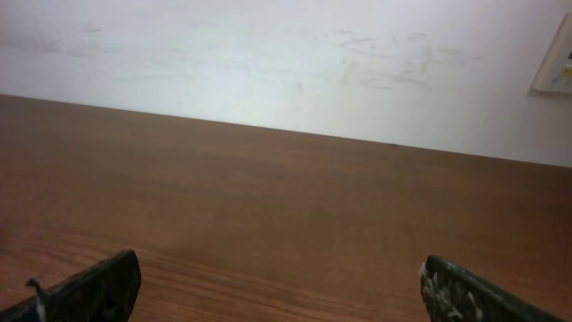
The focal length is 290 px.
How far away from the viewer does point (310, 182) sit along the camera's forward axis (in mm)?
458

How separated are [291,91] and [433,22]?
27.7 centimetres

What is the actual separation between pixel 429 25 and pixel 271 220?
0.428m

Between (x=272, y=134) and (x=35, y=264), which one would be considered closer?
(x=35, y=264)

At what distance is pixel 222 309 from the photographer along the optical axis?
0.263 metres

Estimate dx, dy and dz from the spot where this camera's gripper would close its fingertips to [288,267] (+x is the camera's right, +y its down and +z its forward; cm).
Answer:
(0.5, 7.9, 21.4)

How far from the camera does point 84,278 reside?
0.070 m

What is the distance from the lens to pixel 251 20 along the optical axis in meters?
0.547

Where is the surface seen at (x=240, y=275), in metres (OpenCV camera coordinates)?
(-0.044, 0.117, 0.297)

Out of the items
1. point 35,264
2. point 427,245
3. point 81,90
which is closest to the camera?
point 35,264

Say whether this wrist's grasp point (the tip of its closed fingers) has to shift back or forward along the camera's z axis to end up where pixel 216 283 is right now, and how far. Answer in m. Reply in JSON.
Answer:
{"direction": "forward", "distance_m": 0.191}

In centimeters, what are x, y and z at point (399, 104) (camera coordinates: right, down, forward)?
(22.8, -11.0, 56.8)

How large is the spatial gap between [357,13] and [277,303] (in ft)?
1.571

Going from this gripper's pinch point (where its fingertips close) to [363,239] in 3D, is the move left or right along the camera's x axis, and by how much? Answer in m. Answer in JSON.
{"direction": "right", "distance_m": 0.098}

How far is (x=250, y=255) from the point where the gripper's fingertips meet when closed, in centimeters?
23.9

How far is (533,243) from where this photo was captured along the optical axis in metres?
0.366

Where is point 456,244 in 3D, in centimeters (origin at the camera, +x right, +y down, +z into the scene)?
(21.3, 10.4, 35.5)

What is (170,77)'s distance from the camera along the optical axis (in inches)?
24.81

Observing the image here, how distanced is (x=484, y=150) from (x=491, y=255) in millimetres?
314

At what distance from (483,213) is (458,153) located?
0.675ft

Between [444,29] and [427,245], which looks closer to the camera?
[427,245]

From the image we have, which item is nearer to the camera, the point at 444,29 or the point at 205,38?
the point at 444,29

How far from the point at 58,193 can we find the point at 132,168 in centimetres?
10.2

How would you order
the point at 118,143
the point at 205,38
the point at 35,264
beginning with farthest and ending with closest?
1. the point at 205,38
2. the point at 118,143
3. the point at 35,264

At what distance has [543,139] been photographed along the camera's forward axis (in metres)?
0.548

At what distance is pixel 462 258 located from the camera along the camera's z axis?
1.098 feet

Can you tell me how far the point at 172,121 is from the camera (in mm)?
641
